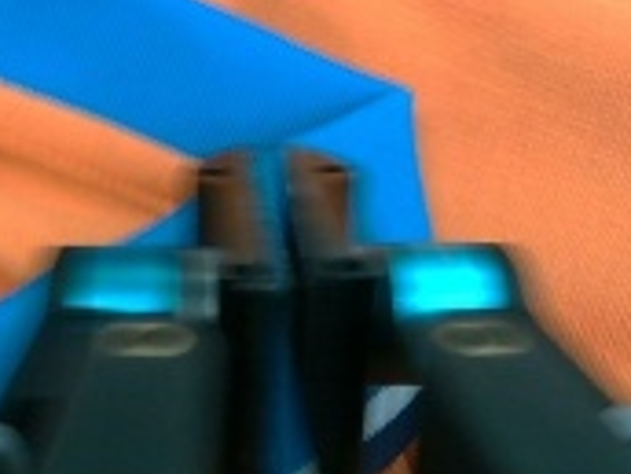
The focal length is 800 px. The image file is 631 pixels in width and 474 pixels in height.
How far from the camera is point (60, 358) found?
0.243ft

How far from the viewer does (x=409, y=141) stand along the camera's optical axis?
12.7cm

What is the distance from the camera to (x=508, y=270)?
0.289 feet

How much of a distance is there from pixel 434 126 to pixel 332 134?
0.077ft

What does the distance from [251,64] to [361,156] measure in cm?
2.5

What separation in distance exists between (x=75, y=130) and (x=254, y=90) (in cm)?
3.0

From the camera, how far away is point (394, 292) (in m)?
0.085

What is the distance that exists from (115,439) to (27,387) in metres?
0.017

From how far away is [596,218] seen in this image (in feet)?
0.409

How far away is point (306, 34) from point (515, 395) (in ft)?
0.319

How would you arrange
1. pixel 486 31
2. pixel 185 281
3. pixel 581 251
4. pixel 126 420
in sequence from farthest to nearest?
pixel 486 31
pixel 581 251
pixel 185 281
pixel 126 420

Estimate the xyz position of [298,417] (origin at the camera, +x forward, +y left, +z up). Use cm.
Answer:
(9.2, 0.2, -2.1)

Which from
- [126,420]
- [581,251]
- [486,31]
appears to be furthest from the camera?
[486,31]

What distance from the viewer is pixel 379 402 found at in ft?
0.303

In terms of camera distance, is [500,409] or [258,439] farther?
[258,439]

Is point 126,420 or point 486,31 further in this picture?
point 486,31

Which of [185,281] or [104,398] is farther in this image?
[185,281]

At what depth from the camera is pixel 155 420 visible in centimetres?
6.2

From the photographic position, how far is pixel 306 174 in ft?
0.339

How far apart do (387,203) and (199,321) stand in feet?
0.161

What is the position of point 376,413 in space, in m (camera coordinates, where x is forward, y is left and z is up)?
(0.092, -0.007, -0.020)

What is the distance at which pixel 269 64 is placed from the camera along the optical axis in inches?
5.13

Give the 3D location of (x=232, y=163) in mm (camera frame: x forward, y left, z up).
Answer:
(105, 11, 10)
